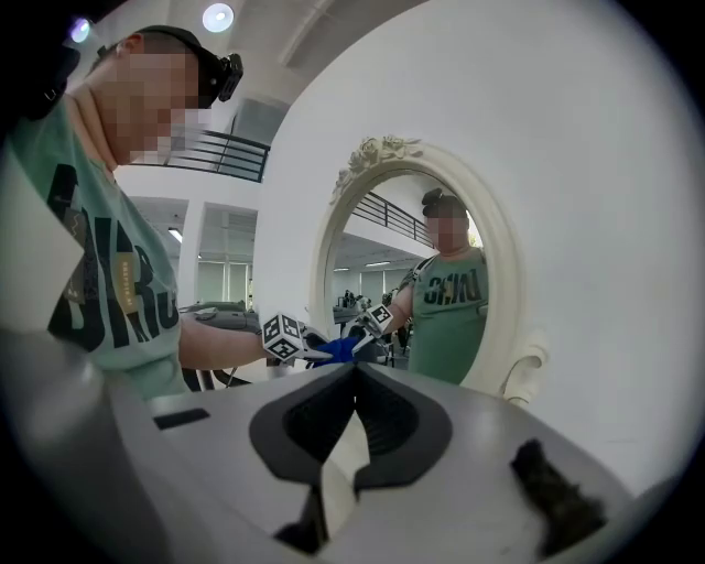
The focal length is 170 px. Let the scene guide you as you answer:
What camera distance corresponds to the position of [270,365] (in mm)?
390

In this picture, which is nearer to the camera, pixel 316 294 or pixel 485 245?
pixel 485 245

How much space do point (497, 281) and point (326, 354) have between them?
1.362ft

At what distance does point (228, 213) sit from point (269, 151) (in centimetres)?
134.2

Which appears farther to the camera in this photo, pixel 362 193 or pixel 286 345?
pixel 362 193

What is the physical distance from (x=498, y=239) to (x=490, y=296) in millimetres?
73

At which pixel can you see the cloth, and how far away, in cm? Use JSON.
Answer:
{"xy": [336, 349], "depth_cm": 44.4}

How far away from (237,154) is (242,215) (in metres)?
1.206

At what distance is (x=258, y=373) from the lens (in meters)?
0.718

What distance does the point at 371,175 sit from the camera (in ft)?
1.221

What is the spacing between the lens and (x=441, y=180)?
238mm

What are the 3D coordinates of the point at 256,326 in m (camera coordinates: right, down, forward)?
(-0.535, 0.245, 0.805)

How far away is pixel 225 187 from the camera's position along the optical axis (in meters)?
1.913

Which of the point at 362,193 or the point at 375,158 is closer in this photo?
the point at 375,158

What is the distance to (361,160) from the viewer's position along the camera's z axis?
0.353 meters

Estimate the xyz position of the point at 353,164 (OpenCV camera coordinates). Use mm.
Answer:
(-6, -298, 374)

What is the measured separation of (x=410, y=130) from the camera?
0.879ft

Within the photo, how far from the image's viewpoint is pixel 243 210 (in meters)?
2.176

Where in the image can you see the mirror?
(424,299)
